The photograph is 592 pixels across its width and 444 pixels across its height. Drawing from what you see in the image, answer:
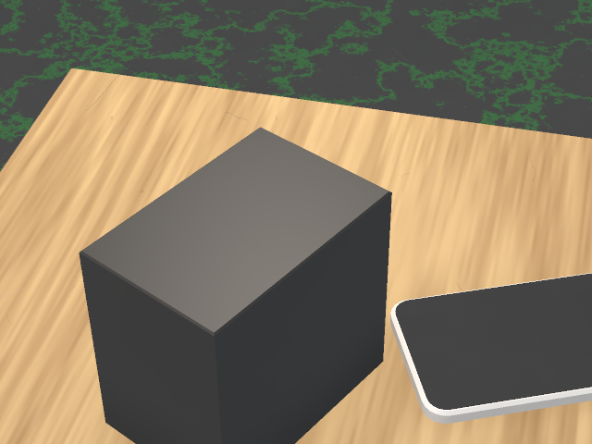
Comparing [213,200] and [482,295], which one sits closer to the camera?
[213,200]

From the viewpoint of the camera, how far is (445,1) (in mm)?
2173

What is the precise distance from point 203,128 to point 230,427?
0.261m

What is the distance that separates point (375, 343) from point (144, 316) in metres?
0.124

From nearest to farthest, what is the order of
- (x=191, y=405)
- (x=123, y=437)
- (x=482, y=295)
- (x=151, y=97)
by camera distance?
(x=191, y=405) < (x=123, y=437) < (x=482, y=295) < (x=151, y=97)

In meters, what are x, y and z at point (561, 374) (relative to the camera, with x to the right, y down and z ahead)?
(0.116, 0.067, 0.558)

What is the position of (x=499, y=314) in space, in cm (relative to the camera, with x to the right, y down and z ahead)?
(9.3, 4.2, 58.7)

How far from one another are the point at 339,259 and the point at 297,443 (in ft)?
0.295

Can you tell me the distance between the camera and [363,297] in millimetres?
531

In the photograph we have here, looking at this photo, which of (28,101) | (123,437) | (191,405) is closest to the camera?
(191,405)

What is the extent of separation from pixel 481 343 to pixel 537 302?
1.55 inches

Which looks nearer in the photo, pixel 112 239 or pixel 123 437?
pixel 112 239

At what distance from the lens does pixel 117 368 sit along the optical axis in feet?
1.687

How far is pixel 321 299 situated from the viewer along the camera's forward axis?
503mm

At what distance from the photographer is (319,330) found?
51.3cm

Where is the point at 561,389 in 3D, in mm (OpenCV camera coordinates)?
(114, 72, 551)

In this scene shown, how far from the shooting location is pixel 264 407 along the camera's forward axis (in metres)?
0.503

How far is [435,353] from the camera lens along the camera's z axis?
568 millimetres

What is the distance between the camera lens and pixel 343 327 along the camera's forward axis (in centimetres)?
52.9

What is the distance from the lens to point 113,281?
479mm

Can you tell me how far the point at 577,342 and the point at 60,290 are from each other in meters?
0.244
